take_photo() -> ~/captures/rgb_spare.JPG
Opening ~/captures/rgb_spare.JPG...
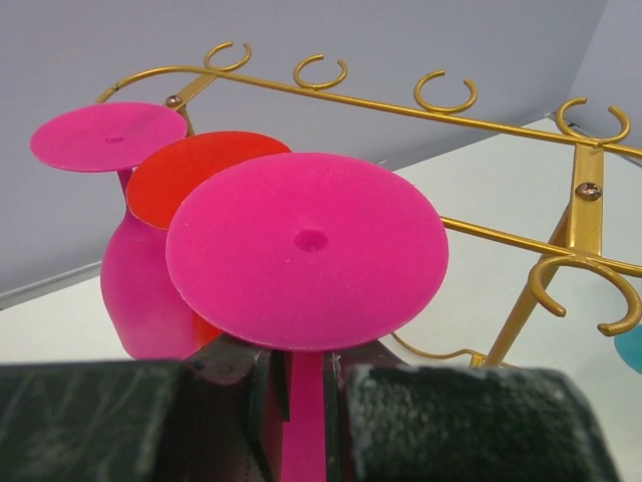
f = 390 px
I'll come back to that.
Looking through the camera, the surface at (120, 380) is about 3 cm away.
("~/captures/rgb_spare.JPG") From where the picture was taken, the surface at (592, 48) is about 78 cm away.
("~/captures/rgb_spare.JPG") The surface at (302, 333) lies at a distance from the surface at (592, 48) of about 97 cm.
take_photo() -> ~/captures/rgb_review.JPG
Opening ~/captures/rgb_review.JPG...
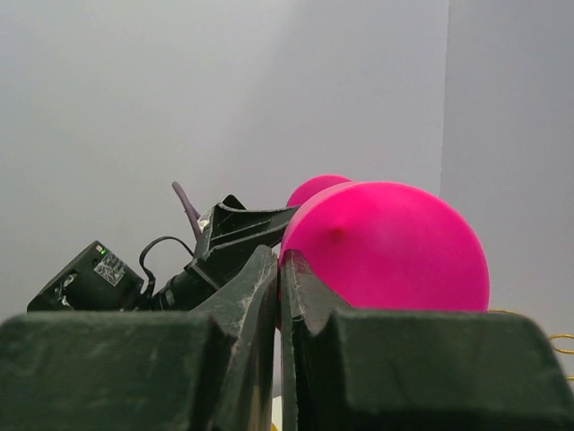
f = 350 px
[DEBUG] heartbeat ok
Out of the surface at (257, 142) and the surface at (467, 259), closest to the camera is the surface at (467, 259).
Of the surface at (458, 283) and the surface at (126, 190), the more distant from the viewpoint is the surface at (126, 190).
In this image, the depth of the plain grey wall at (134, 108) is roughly 54 cm.
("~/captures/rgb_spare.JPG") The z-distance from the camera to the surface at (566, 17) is 71 cm.
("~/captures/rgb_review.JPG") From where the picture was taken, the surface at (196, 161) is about 59 cm away.
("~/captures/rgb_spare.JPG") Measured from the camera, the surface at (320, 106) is 61 cm away.
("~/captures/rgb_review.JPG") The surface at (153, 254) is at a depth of 61 cm.
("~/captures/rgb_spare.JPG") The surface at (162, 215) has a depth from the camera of 16 cm.
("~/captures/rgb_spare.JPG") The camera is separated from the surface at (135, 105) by 23 cm.
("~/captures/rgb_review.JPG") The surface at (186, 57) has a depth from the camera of 54 cm.
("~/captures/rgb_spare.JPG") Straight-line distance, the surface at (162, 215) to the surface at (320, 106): 50 cm.
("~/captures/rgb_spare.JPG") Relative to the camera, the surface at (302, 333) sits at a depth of 8 cm.
